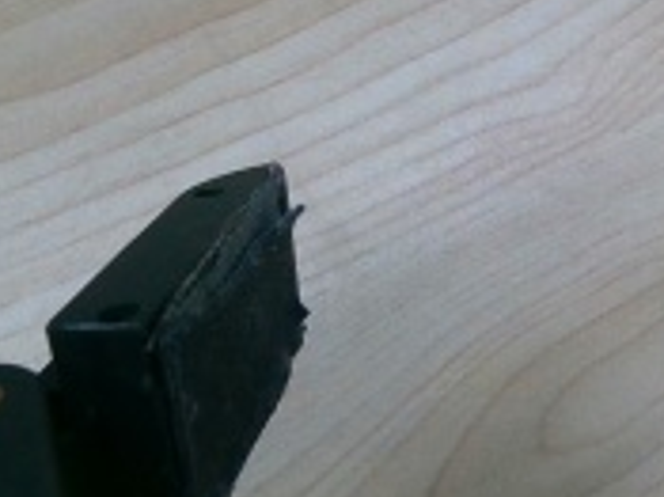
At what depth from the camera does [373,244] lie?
16.0 centimetres

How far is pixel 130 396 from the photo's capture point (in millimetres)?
78

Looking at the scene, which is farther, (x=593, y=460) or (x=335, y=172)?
(x=335, y=172)

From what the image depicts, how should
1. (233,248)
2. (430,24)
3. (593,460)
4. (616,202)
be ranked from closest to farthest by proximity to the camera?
(233,248), (593,460), (616,202), (430,24)

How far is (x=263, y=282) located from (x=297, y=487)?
56mm

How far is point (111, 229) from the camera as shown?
16.7 cm

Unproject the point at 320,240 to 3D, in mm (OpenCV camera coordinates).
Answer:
(-1, -1, 161)

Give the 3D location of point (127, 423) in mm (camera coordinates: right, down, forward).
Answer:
(-17, 15, 79)

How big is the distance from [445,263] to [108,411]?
0.088m

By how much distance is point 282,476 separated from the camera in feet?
0.470

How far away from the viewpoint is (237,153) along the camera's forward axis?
17.2cm

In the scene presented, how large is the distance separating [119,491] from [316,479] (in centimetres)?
6.5

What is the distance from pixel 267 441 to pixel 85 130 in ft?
0.243

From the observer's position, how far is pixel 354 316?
0.505ft

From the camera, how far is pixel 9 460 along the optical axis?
0.072 metres

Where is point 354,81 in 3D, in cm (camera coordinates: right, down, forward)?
(0.5, -3.5, 17.6)

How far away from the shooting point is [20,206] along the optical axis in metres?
0.171

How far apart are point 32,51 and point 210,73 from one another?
0.121 ft

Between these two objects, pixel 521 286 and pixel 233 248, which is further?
pixel 521 286

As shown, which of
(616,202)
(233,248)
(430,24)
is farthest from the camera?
(430,24)

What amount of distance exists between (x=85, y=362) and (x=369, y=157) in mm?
99

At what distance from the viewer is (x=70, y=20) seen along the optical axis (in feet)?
0.623

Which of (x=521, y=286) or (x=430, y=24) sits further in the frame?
(x=430, y=24)
